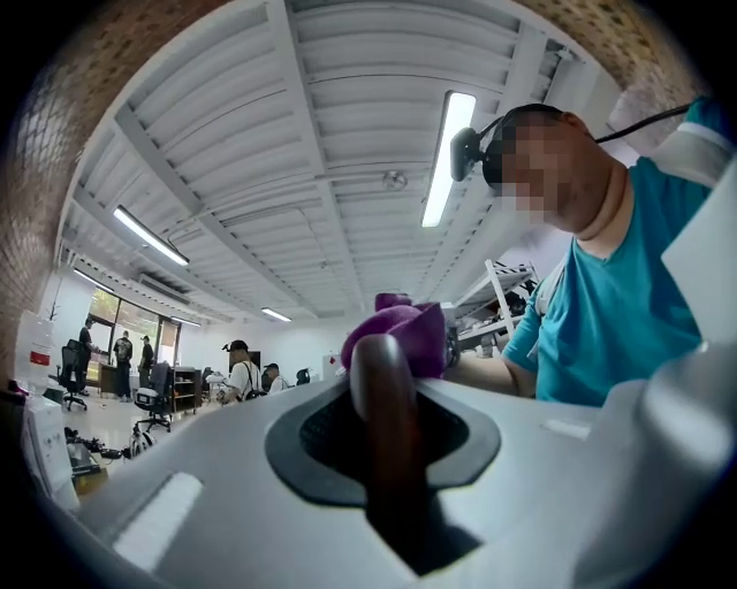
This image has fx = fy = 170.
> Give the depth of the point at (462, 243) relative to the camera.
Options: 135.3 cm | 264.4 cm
264.4 cm
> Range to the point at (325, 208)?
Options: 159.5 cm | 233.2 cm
159.5 cm
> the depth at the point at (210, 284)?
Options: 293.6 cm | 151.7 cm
293.6 cm
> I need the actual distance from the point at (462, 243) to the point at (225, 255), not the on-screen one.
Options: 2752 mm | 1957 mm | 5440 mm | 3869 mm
3869 mm
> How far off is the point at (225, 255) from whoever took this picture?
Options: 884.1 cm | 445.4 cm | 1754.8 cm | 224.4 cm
224.4 cm
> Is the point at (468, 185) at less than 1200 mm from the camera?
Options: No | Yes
No
